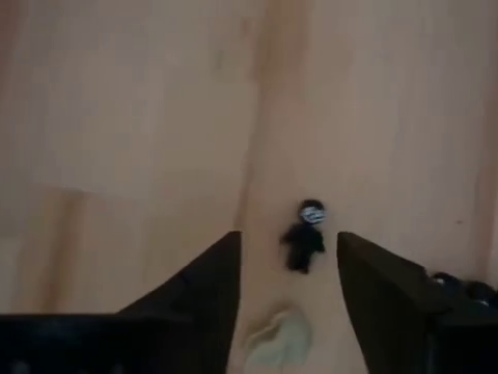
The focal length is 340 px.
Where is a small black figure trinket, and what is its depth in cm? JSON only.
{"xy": [303, 238], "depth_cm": 15.8}
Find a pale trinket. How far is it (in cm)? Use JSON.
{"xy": [280, 338], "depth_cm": 16.1}
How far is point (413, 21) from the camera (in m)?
0.18
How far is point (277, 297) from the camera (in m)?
0.16
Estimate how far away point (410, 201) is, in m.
0.17
